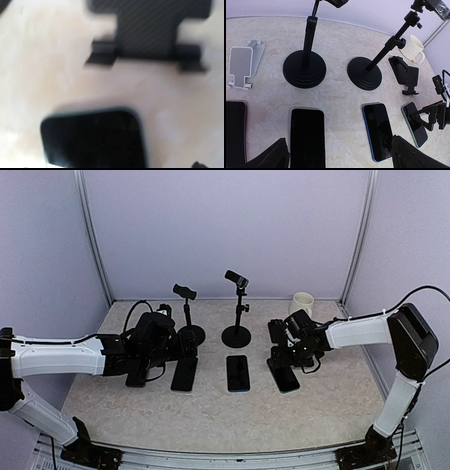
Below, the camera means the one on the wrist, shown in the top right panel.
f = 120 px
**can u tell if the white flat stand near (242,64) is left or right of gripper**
Left.

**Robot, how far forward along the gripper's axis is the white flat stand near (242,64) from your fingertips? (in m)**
Roughly 0.152 meters.

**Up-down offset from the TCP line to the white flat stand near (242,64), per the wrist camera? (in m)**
Up: 0.031 meters.

